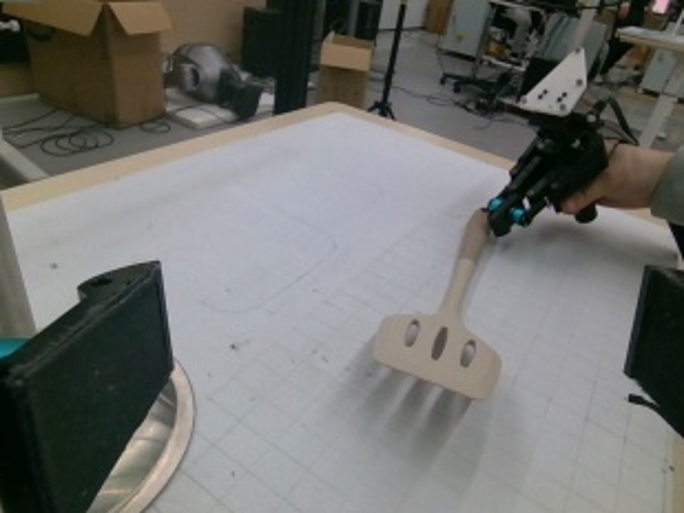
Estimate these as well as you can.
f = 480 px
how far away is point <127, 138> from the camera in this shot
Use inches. 75.6 in.
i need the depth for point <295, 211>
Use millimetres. 473 mm.
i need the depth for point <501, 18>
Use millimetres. 3603 mm.
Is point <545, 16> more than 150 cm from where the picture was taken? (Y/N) Y.
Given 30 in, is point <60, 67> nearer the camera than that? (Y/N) N.
